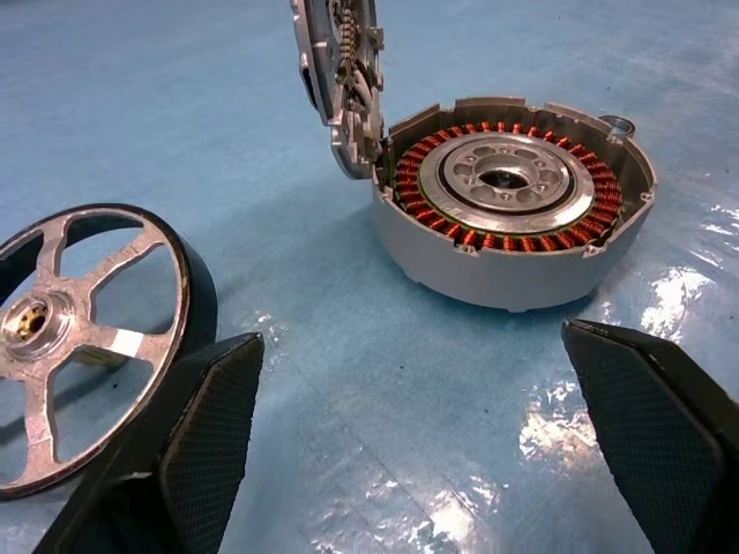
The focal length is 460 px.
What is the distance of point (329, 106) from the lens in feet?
0.350

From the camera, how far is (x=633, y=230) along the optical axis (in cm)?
14.0

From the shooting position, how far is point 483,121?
0.191 m

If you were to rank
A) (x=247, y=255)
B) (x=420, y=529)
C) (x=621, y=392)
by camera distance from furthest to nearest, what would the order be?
(x=247, y=255)
(x=420, y=529)
(x=621, y=392)

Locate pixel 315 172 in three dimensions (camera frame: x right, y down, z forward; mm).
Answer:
(-26, -52, 214)

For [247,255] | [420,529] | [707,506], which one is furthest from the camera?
[247,255]

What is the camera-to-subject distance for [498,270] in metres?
0.134

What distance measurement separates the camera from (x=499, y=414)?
13.3cm

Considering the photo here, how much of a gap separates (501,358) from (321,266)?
74mm

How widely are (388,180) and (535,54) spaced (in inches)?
7.67

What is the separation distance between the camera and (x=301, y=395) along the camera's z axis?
138mm

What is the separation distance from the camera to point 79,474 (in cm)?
10.5

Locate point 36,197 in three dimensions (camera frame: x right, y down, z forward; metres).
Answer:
(-0.153, -0.039, 0.205)

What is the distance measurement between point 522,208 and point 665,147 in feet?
0.421

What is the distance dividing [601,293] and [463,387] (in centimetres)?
6.6

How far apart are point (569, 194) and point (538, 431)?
0.079 meters

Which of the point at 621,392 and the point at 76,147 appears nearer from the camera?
the point at 621,392

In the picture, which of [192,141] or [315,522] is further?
[192,141]

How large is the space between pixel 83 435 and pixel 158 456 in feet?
0.302

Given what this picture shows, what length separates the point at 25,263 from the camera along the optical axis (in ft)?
0.483

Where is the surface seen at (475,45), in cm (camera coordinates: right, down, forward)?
(7.0, -15.9, 30.3)

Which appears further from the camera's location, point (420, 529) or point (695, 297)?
point (695, 297)

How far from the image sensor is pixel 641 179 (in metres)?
0.156
